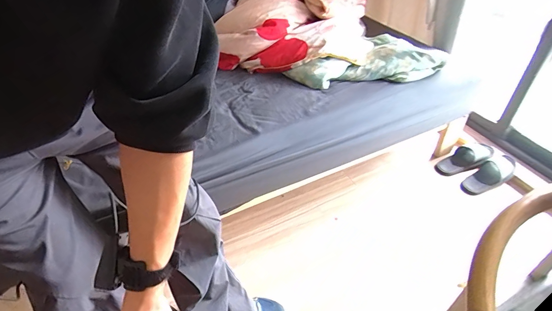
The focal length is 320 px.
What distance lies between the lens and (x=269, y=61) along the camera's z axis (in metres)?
1.27

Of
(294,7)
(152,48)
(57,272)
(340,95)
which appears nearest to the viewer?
(152,48)

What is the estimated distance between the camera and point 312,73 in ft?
3.93

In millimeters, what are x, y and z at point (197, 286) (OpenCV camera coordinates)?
(-190, 317, 781)

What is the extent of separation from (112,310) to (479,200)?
132.1 cm

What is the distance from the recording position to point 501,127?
1385 millimetres

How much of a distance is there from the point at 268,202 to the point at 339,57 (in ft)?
2.15

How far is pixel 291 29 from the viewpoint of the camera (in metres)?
1.31

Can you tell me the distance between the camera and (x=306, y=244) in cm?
125.7

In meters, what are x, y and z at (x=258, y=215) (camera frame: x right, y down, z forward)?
(-0.074, 0.252, 1.352)

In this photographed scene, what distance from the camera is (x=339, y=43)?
4.019 feet

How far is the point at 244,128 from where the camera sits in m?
1.05

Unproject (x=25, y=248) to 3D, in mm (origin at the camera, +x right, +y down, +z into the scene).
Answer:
(-408, 151, 524)

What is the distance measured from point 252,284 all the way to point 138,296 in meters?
0.78

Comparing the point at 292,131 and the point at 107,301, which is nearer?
the point at 107,301

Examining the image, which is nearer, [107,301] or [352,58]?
[107,301]

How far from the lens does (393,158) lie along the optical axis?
1506 millimetres

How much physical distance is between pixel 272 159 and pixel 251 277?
44.1 cm

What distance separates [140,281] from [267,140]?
2.206 feet

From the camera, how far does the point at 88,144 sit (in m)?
0.53

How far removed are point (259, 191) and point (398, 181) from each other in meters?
0.76

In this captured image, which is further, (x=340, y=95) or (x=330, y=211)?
(x=330, y=211)

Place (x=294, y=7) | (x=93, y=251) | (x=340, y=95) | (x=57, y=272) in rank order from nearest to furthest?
(x=57, y=272)
(x=93, y=251)
(x=340, y=95)
(x=294, y=7)
